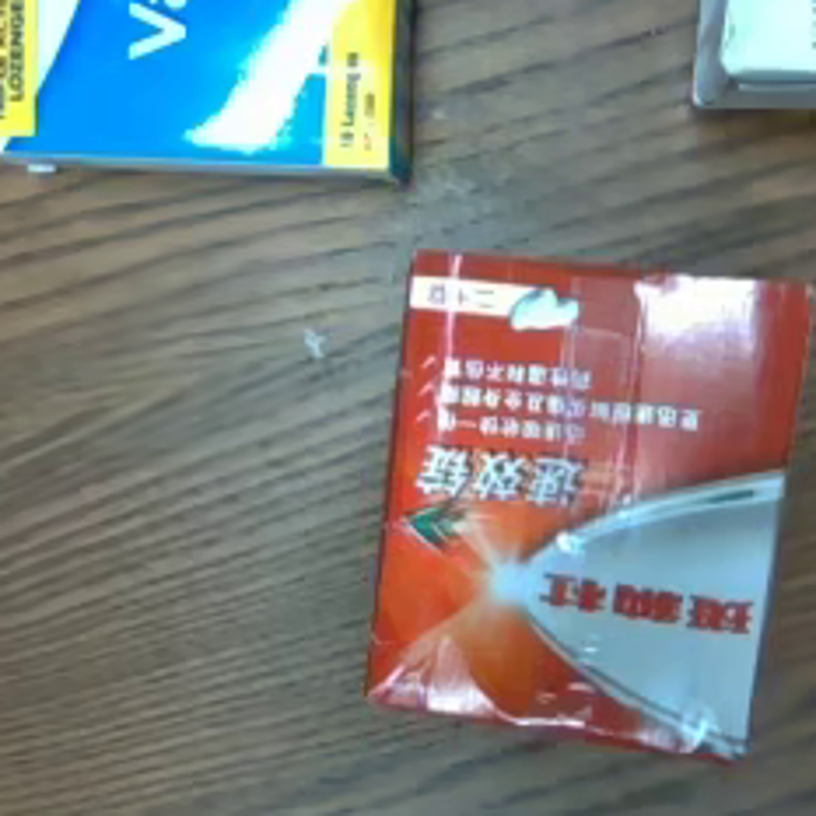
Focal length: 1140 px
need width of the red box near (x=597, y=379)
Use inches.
2.7 in.

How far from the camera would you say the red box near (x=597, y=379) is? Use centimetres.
20.2 cm.

